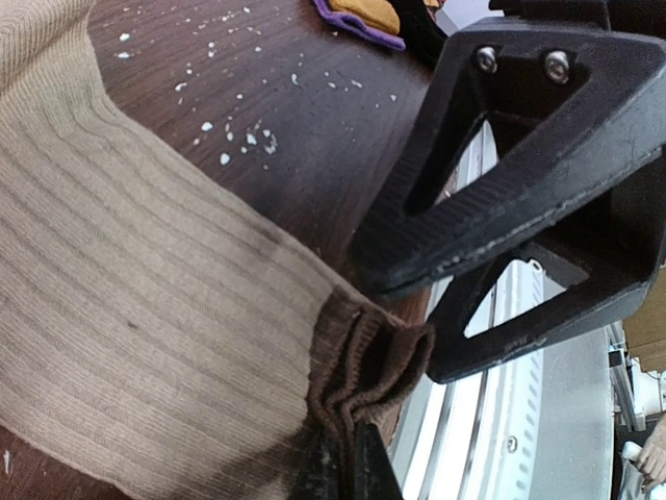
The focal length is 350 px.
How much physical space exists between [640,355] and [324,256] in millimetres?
802

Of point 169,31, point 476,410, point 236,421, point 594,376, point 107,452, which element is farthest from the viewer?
point 594,376

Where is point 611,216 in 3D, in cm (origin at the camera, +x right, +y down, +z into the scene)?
(8.4, -1.4, 8.7)

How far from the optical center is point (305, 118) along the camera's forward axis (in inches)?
5.24

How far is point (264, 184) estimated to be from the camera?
0.110 metres

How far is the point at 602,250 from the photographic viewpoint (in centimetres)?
9.2

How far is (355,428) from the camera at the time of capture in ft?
0.283

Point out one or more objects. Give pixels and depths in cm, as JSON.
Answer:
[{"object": "bunched darker cuff", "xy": [366, 359], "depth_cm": 9.9}]

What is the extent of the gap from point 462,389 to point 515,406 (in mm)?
60

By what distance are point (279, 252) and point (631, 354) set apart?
817 mm

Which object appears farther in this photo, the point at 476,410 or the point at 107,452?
the point at 476,410

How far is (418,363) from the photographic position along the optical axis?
0.095 metres

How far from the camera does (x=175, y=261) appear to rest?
7.8 cm

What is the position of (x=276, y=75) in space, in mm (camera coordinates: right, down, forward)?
(-27, -76, 129)

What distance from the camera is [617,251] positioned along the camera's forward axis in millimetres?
89

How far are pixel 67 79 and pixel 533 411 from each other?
0.938 ft

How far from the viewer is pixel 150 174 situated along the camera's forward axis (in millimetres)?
80

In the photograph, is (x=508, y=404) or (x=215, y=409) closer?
(x=215, y=409)
